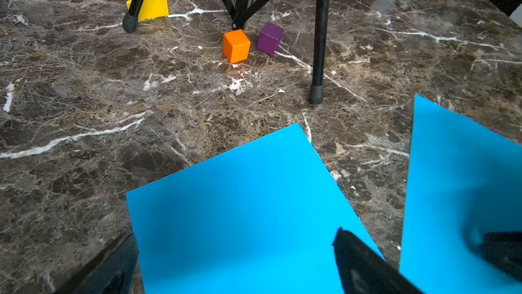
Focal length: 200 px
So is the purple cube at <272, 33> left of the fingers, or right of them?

right

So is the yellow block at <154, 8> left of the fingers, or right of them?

left

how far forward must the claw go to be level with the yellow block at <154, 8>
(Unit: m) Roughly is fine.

0.30

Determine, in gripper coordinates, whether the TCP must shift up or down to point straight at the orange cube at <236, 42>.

up

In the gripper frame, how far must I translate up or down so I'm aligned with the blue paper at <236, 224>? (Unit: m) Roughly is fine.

down by 0.08

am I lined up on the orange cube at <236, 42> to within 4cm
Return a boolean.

false

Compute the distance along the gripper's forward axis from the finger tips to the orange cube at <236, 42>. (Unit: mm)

236

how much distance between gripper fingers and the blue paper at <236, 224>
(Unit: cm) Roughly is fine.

11

